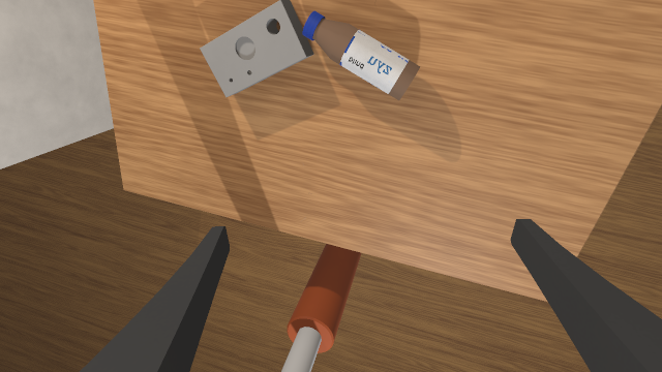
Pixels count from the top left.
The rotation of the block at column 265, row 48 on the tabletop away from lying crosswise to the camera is 25°.
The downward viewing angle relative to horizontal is 61°.
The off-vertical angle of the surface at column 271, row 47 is 90°.
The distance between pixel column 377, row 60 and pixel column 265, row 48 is 6 inches.
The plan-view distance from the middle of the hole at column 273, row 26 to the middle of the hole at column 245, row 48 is 2 inches.
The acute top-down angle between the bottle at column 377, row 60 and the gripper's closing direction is 29°.
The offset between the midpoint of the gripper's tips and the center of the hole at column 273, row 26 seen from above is 7 inches.
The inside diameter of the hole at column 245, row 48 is 1 inch.
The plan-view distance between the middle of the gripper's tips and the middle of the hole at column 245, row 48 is 8 inches.
